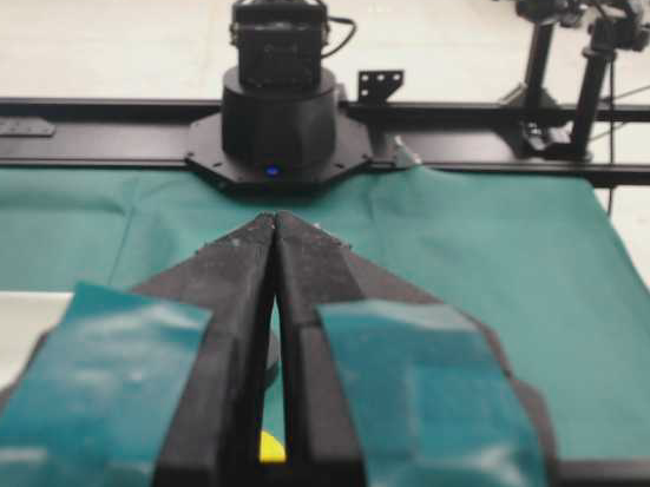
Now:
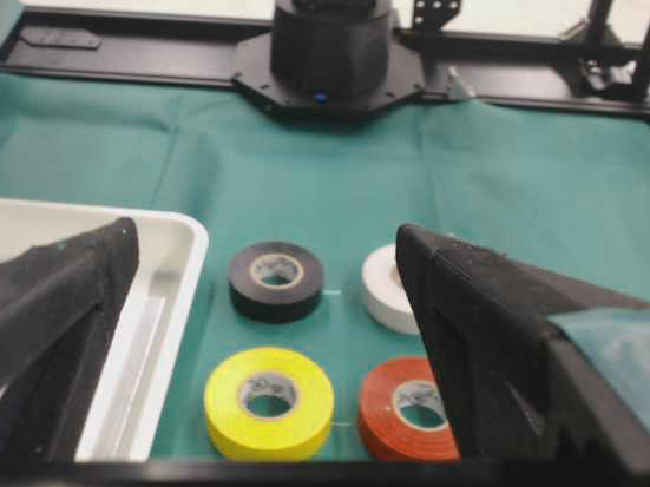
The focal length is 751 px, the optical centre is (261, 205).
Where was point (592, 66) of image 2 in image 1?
[533, 128]
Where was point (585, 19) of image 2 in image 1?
[522, 84]
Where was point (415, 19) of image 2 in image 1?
[361, 92]
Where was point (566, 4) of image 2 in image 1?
[512, 69]
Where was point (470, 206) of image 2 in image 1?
[422, 271]
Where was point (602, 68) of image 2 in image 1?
[542, 130]
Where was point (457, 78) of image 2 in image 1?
[402, 147]
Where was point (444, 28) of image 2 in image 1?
[389, 100]
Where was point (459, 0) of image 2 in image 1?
[401, 72]
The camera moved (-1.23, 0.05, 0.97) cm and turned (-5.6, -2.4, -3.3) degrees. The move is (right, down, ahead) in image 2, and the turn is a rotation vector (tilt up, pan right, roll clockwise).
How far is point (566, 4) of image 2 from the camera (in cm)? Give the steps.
Same point in image 1: (512, 69)
Lens distortion: small
Corrected for the turn = (512, 69) rotated by (5.6, 2.4, 3.3) degrees = (563, 5)
Disparity in x = 563 - 566 = -3 px, too small to triangulate
Estimated depth ≈ 279.8 cm
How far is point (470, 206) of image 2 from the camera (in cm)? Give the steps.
Same point in image 1: (422, 271)
Lens distortion: small
Corrected for the turn = (422, 271) rotated by (5.6, 2.4, 3.3) degrees = (452, 208)
Disparity in x = 452 - 470 = -18 px
Pixels from centre = 452 - 261 = 191 px
Depth = (focal length * move right - pixels from centre * move ahead) / disparity = (751 * (-1.23) - 191 * 0.97) / (-18) = (-923.73 - 185.27) / (-18) = -1109 / (-18) = 61.6 cm
